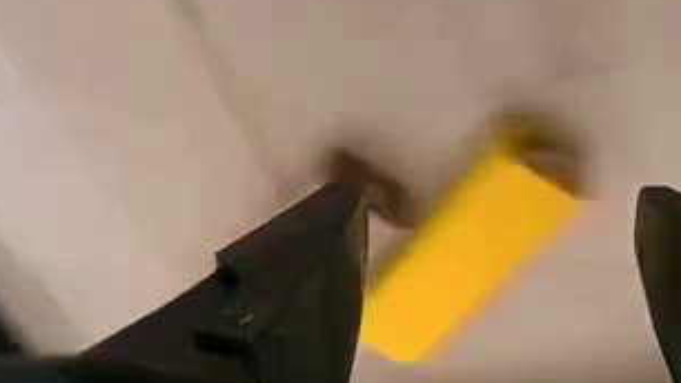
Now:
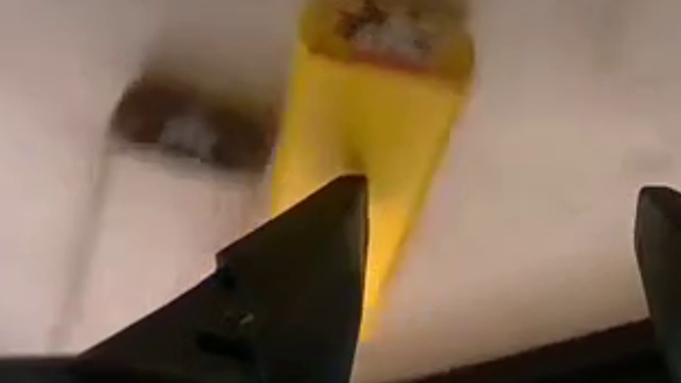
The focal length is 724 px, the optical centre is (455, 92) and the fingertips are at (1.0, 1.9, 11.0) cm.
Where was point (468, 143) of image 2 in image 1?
[553, 247]
